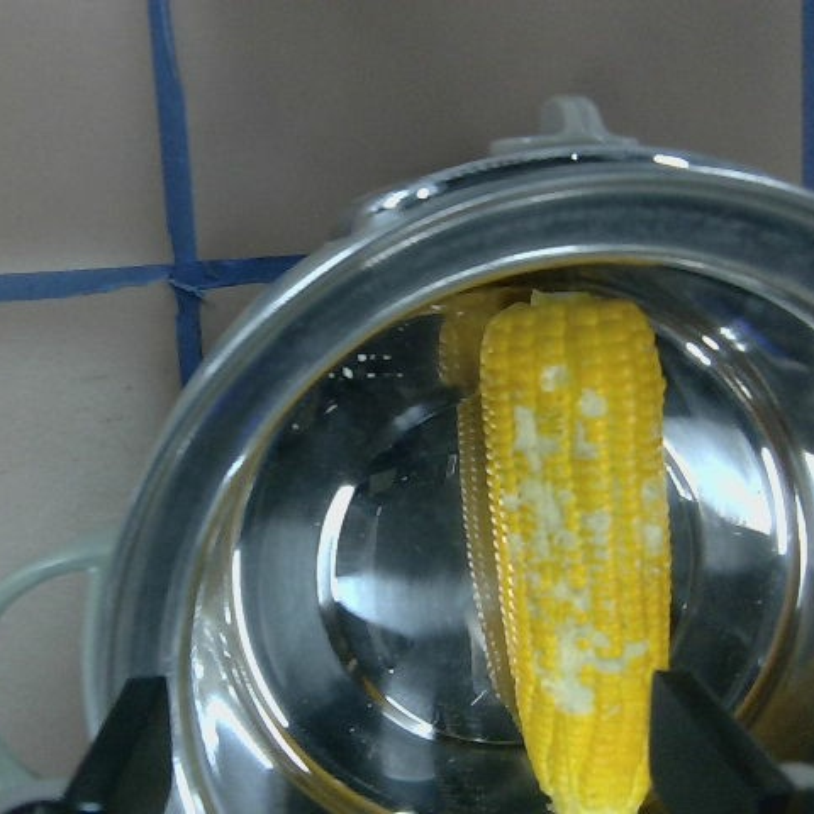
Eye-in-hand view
> how far in front of the tool tip is the corn @ (572, 385), along the approach
A) 0.186 m
B) 0.088 m
C) 0.128 m
D) 0.061 m
D
> Vertical offset of the corn @ (572, 385) w.r.t. gripper axis, gripper frame.
A) 0.058 m up
B) 0.058 m down
A
> Looking at the image, how far left or right of the fingertips is the corn @ (572, 385)?
A) 0.051 m to the left
B) 0.051 m to the right
B
